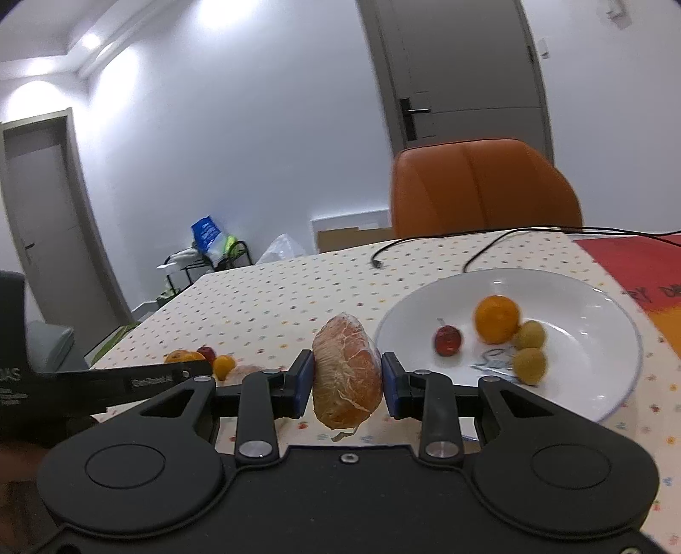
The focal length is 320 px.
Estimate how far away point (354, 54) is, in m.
1.37
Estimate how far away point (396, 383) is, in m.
0.10
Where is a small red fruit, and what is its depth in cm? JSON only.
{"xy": [447, 339], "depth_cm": 24.4}
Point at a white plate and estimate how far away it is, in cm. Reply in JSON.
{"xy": [592, 349], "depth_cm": 19.3}
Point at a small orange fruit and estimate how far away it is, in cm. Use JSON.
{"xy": [497, 314], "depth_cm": 23.6}
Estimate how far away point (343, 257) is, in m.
0.54
